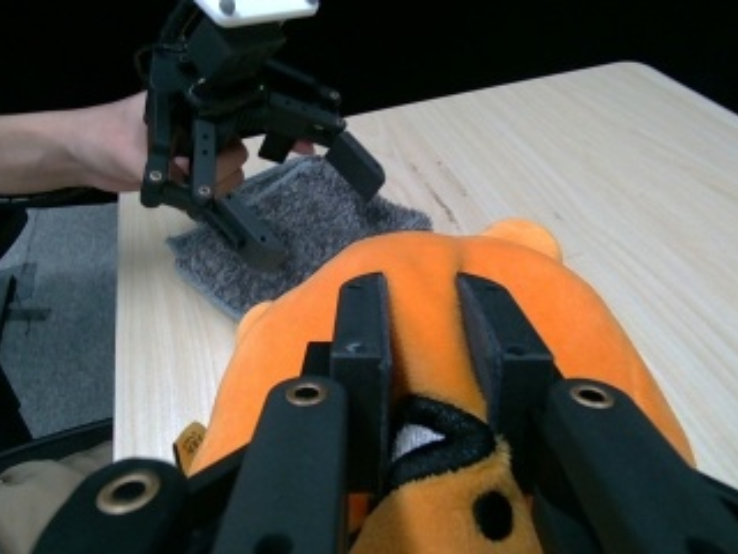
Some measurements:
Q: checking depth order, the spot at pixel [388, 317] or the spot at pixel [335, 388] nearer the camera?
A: spot at pixel [335, 388]
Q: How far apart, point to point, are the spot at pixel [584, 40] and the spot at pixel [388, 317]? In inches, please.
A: 53.7
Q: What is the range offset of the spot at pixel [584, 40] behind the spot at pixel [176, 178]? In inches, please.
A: 38.0
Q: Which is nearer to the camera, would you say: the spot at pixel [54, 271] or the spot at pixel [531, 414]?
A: spot at pixel [531, 414]
